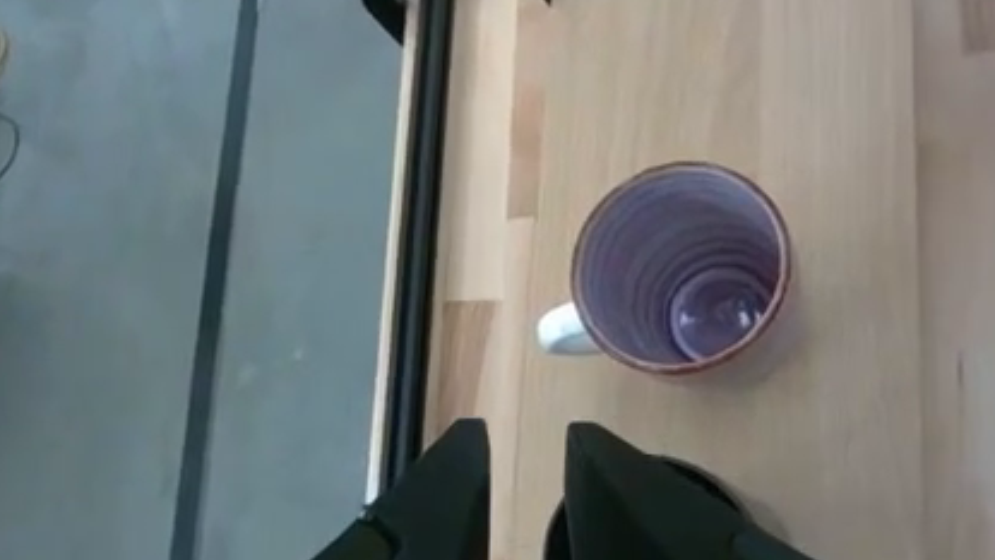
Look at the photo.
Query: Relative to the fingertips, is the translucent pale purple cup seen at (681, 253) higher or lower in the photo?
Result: Higher.
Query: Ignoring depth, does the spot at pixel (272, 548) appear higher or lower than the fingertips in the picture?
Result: Lower.
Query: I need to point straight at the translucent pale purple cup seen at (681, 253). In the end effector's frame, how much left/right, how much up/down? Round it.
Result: Right 10cm, down 4cm.
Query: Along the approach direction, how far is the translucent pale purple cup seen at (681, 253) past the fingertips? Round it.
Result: 26cm.
